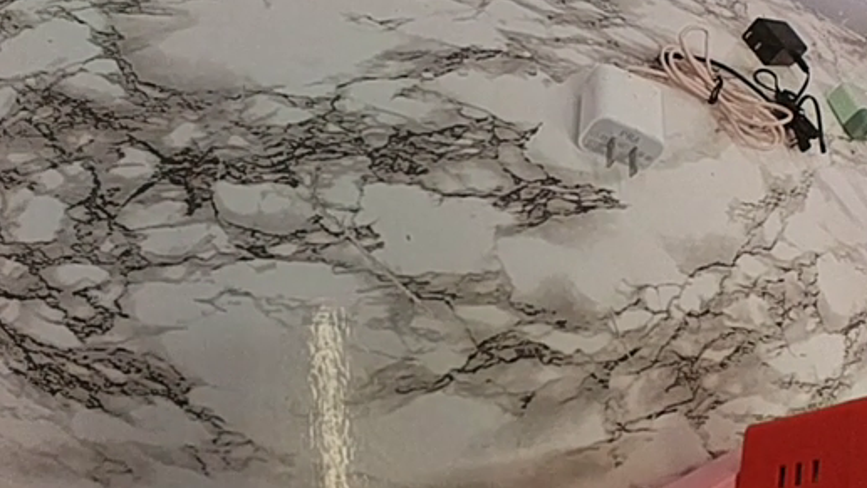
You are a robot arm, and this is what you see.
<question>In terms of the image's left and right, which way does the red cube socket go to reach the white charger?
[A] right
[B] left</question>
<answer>B</answer>
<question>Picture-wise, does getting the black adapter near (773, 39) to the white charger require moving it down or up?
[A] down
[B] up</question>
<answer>A</answer>
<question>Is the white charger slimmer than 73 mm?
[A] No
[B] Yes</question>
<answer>B</answer>
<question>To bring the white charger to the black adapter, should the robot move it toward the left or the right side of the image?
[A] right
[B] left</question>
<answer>A</answer>
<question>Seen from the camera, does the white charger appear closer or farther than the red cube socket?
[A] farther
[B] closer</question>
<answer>A</answer>
